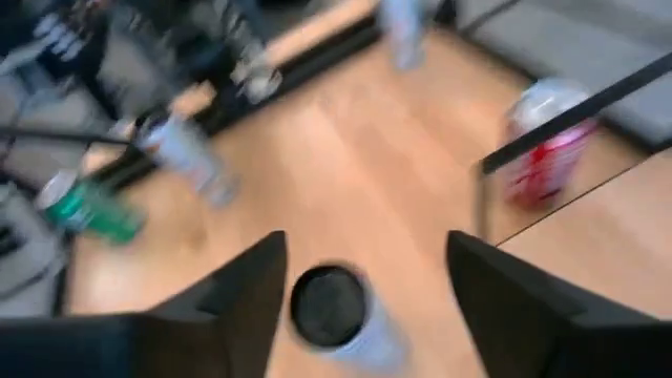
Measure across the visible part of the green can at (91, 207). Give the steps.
True span ~ 6.8 cm
Opposite edges: (77, 231), (103, 189)
Span in pixels = sqrt((103 - 77)**2 + (231 - 189)**2) = 49 px
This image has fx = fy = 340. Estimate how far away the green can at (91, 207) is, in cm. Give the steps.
Depth = focal length * true span / span in pixels = 340 * 6.8 / 49 = 47.2 cm
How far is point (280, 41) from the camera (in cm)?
72.9
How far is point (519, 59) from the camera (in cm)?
48.8
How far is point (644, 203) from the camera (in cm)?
28.9
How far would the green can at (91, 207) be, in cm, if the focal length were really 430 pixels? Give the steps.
Depth = focal length * true span / span in pixels = 430 * 6.8 / 49 = 59.7 cm
